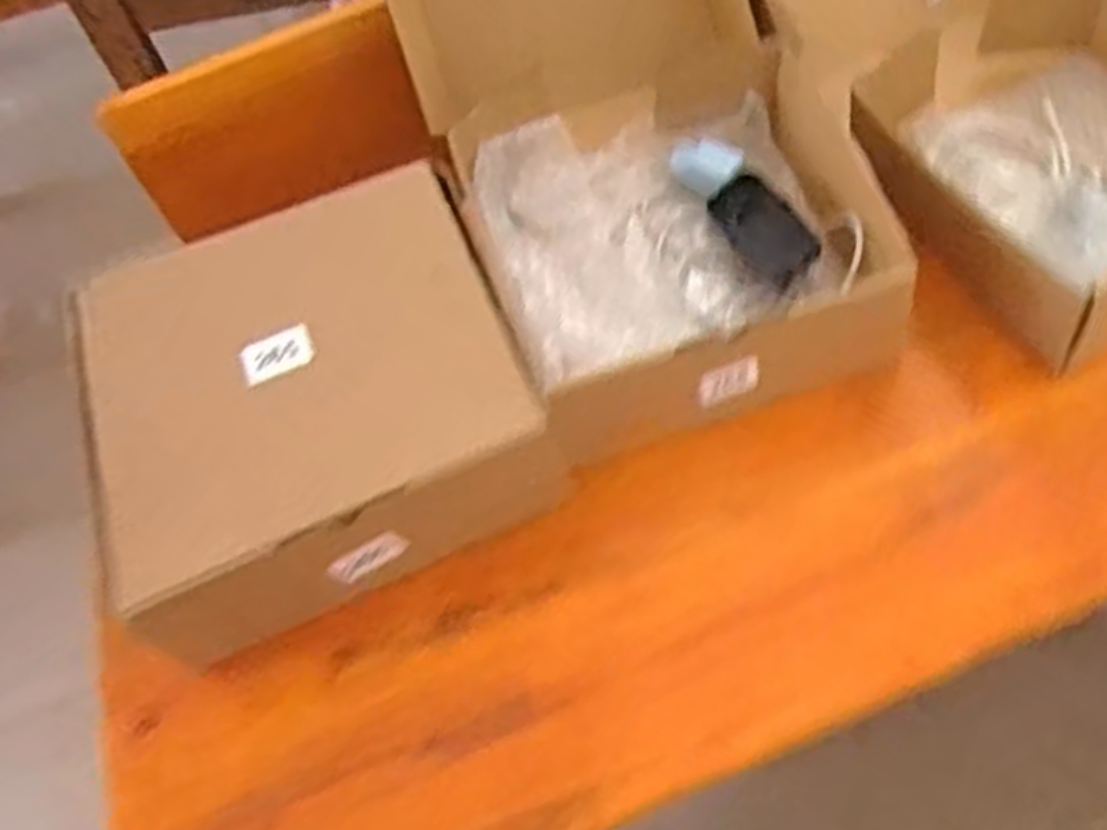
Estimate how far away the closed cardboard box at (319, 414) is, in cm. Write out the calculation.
Edges: (103, 591), (538, 391)
True size: about 31.9 cm
Apparent size = sqrt((538 - 103)^2 + (591 - 391)^2) = 479 px
Focal length: about 1050 px
Distance from the camera = focal length * true size / apparent size = 1050 * 31.9 / 479 = 69.9 cm
